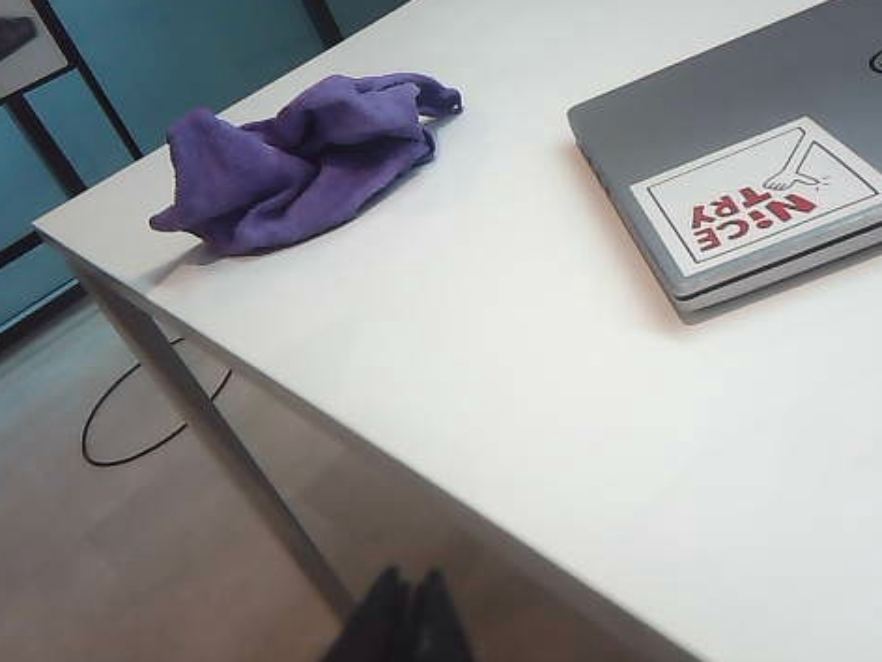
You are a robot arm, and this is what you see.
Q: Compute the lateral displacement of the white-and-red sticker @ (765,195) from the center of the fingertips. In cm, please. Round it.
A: 12 to the right
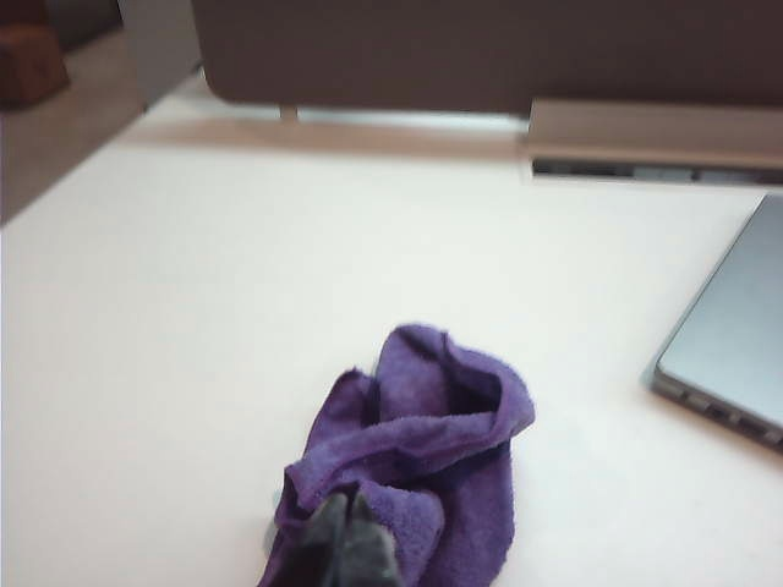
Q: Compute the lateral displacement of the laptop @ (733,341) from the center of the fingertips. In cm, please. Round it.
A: 23 to the right
